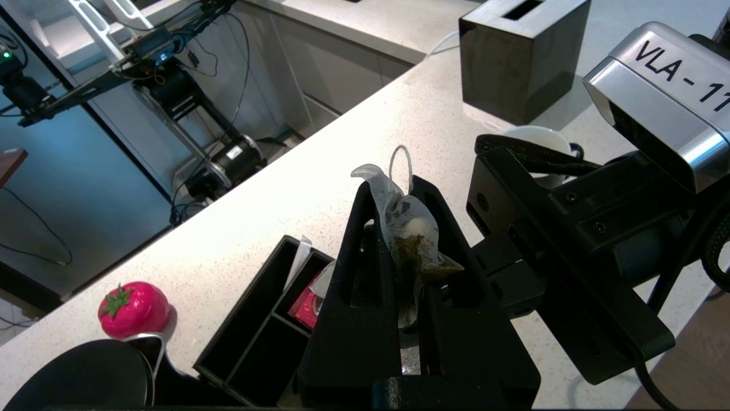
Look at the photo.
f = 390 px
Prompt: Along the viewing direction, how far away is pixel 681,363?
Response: 101.8 cm

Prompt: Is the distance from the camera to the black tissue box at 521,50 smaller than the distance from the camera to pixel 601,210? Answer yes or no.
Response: No

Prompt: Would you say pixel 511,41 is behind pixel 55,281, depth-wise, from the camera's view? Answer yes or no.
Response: No

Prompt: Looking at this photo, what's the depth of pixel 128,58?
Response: 111.3 cm

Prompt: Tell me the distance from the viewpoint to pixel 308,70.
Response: 131.6 cm

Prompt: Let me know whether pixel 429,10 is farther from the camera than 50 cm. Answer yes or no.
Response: Yes

